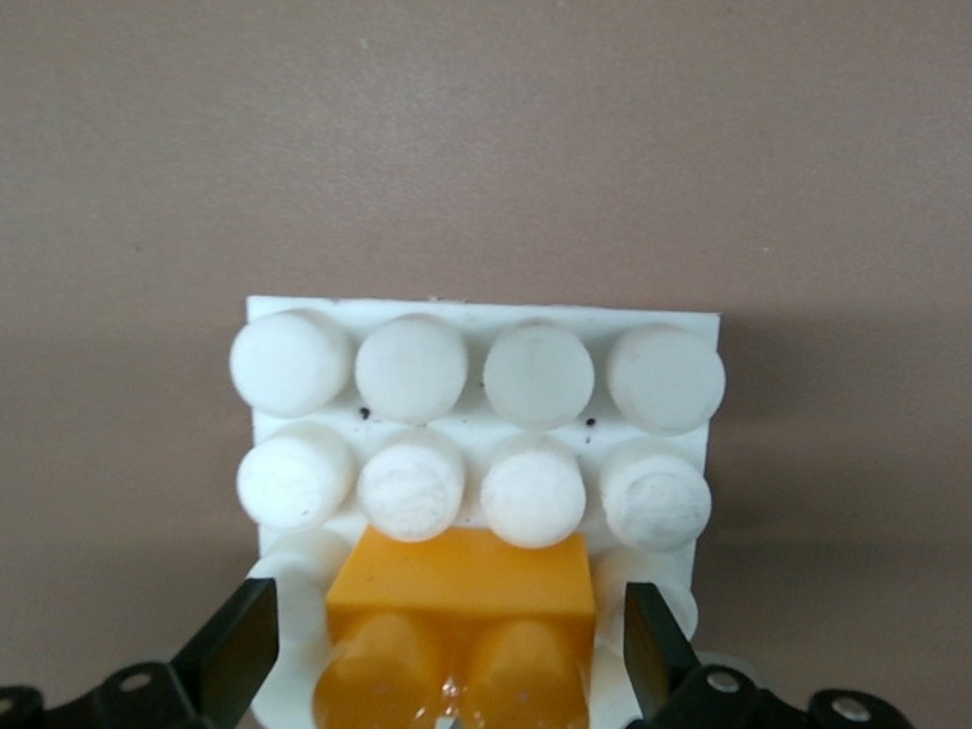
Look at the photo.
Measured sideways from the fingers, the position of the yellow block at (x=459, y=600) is 0.3 centimeters to the right.
